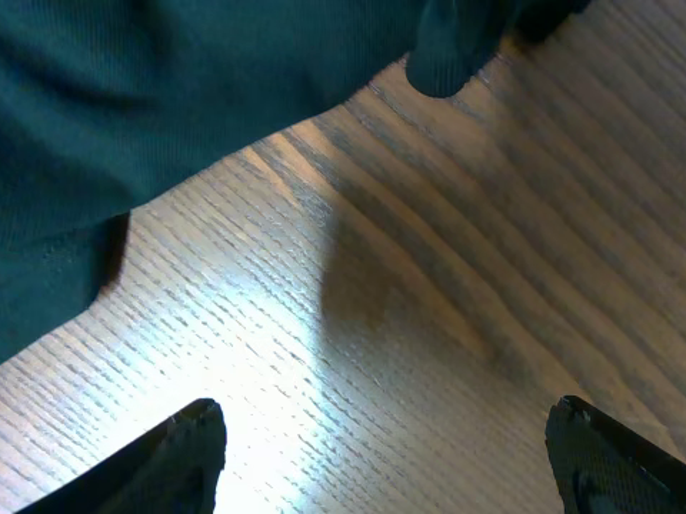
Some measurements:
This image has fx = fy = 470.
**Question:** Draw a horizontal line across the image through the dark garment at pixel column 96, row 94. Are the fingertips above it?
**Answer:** no

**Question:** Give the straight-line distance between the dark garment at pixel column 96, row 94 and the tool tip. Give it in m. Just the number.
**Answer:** 0.109

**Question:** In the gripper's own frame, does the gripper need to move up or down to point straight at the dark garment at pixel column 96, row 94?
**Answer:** up

